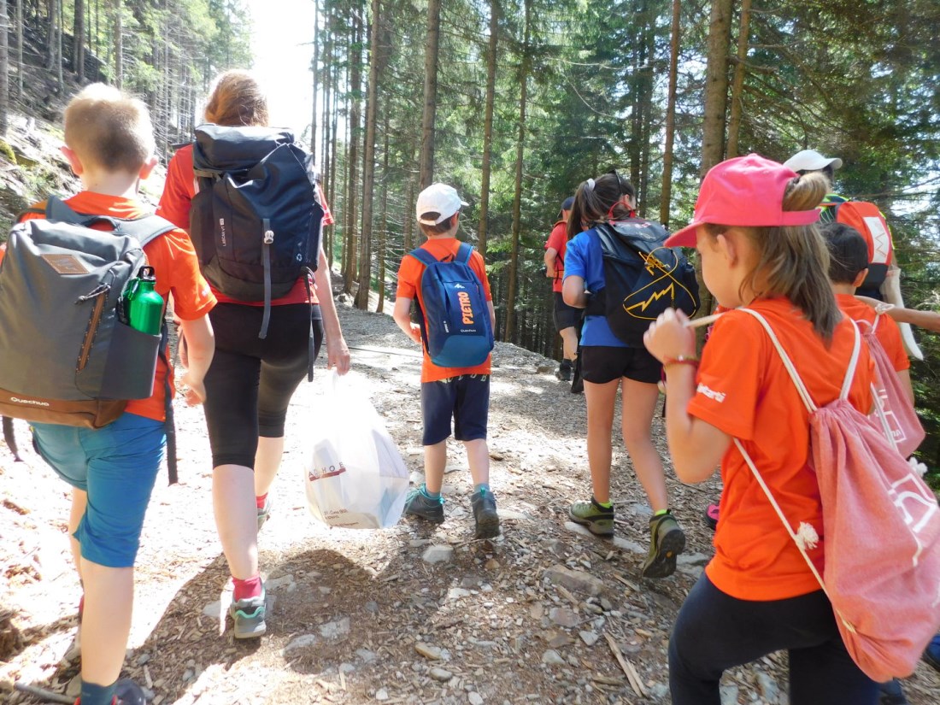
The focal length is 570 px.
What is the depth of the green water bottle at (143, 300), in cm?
175.8
